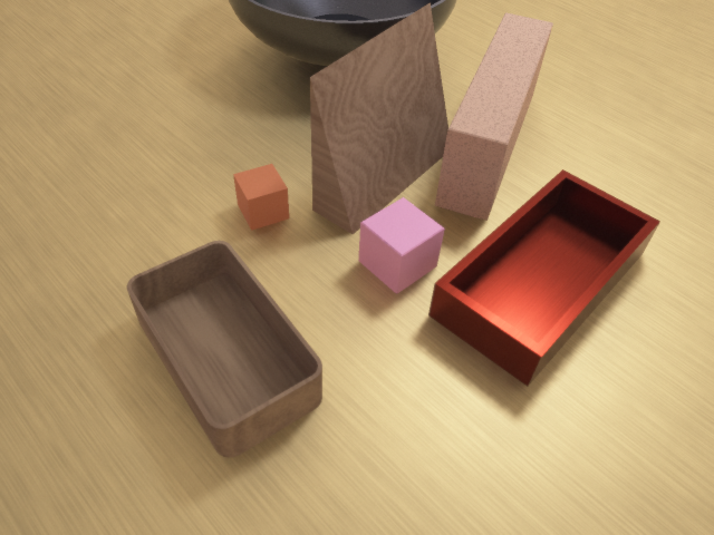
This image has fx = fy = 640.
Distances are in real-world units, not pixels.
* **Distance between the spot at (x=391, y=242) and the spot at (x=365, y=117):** 8.7cm
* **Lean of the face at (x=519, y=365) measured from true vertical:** 0 degrees
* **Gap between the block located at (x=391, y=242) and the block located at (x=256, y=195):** 5.9cm
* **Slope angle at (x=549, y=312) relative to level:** 0 degrees
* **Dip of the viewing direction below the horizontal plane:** 49 degrees
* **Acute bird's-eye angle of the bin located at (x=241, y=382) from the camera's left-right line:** 54 degrees
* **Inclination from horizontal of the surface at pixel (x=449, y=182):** 90 degrees
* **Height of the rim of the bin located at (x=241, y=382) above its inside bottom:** 2.8cm
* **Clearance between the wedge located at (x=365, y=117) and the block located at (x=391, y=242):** 2.0cm
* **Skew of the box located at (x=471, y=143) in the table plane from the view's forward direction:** 19 degrees
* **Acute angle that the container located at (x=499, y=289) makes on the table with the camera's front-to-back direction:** 40 degrees
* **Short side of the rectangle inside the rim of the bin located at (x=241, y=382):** 5.7cm
